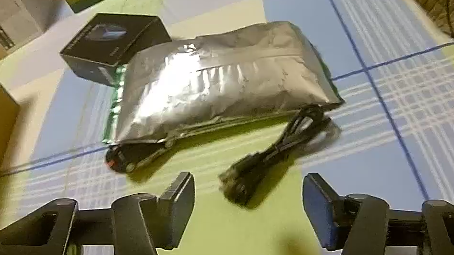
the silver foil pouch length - 7.0 in
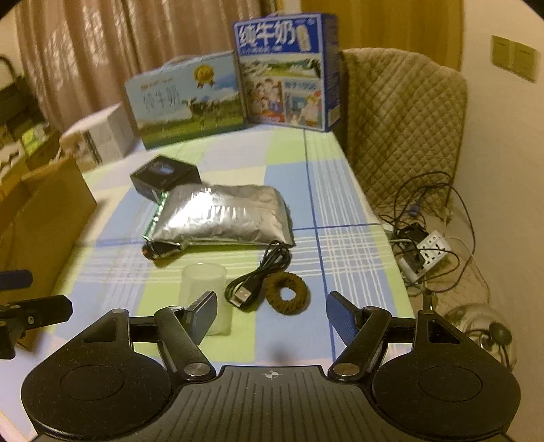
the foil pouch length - 7.5 in
